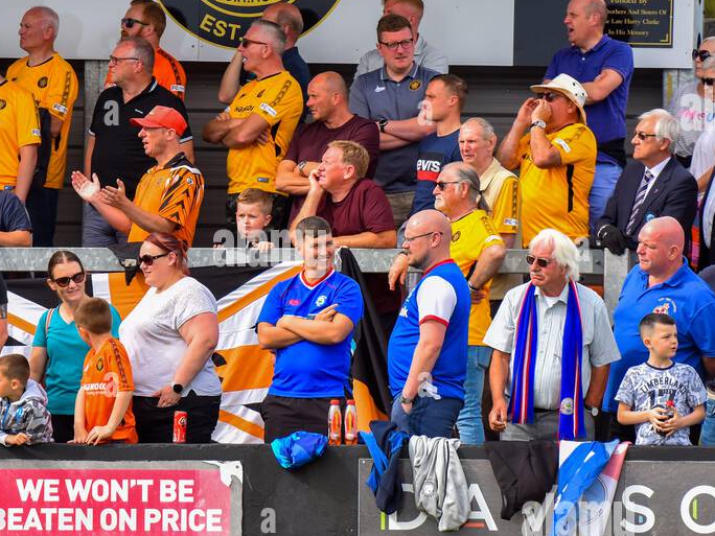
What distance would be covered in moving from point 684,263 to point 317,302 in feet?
7.22

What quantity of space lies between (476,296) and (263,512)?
221cm

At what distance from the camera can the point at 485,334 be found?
471 inches

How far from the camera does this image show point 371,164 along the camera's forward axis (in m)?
13.9

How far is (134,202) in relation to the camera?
13548 millimetres

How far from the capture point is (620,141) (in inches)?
560

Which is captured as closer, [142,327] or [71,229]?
[142,327]

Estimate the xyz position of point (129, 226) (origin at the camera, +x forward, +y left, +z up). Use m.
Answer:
(13.19, 1.53, 0.28)

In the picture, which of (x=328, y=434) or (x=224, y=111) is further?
(x=224, y=111)

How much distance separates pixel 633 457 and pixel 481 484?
838 millimetres

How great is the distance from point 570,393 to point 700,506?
0.98 meters

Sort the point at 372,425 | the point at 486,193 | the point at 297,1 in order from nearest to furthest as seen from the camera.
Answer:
the point at 372,425
the point at 486,193
the point at 297,1

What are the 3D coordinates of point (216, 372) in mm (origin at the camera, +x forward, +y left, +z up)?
(12822, 915, -680)

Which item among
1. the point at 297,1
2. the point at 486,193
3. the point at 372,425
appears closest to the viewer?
the point at 372,425

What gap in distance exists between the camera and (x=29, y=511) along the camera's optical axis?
10894 mm

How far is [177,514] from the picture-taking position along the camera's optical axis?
35.7ft

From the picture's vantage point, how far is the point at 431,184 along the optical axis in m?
13.4

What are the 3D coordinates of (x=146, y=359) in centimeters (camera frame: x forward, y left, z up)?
(1168, 125, -55)

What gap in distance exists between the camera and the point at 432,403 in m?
11.2

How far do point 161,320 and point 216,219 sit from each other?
157 inches

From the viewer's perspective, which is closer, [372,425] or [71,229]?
[372,425]

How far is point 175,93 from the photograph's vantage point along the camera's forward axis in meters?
14.4

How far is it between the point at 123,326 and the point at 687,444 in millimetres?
3385
